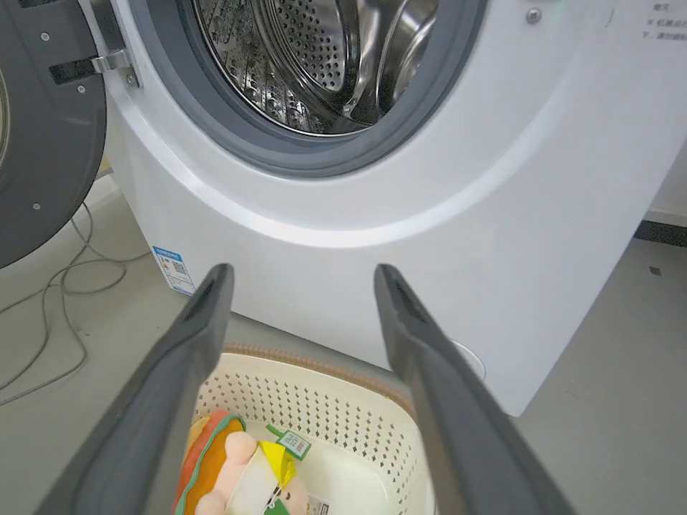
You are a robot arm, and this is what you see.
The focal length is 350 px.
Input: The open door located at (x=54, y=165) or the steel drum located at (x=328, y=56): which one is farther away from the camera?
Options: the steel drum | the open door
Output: the steel drum
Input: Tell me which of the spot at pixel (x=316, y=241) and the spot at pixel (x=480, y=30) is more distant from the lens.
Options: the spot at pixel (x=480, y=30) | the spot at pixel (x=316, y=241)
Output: the spot at pixel (x=316, y=241)
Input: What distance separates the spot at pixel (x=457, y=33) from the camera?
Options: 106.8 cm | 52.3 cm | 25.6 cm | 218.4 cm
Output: 25.6 cm
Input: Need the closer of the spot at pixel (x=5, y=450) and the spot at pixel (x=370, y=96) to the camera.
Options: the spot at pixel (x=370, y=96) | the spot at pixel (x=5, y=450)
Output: the spot at pixel (x=5, y=450)
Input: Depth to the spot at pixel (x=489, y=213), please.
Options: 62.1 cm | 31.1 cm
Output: 31.1 cm
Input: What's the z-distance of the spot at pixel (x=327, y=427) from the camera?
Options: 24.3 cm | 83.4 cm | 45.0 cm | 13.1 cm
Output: 45.0 cm
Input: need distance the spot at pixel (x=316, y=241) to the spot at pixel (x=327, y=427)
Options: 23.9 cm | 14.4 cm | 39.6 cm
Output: 23.9 cm
